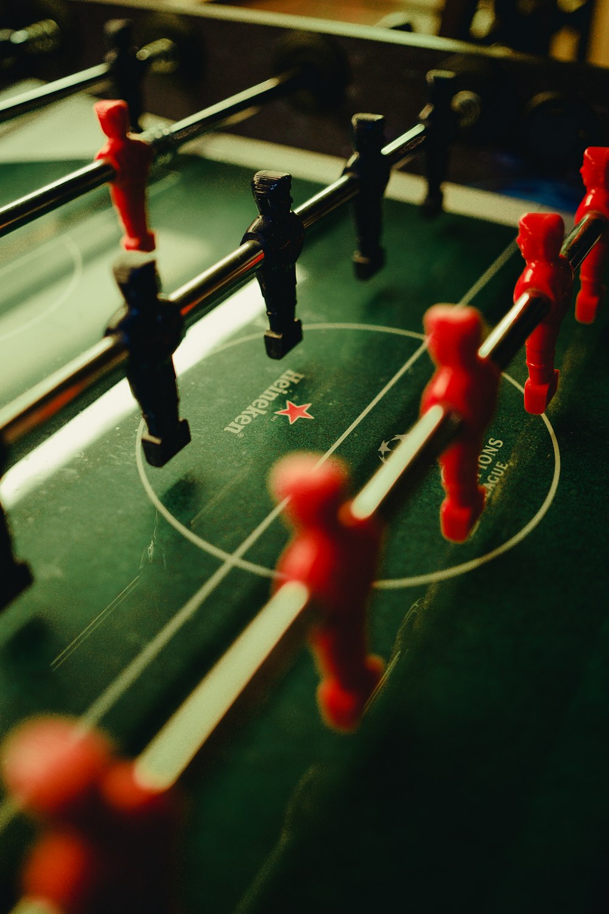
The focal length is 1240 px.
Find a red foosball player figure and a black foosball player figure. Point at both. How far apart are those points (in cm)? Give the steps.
Red foosball player figure: pixel (330, 580), depth ≈ 47.7 cm
Black foosball player figure: pixel (151, 354), depth ≈ 59.5 cm
Offset in the image plane ≈ 12.8 cm
Depth offset = 59.5 − 47.7 = 11.8 cm
Straight-line distance = √(offset in the image plane² + depth offset²) = √(12.8² + 11.8²) = 17.4 cm
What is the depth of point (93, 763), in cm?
40.8
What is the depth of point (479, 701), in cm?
56.9
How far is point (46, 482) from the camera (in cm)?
70.2
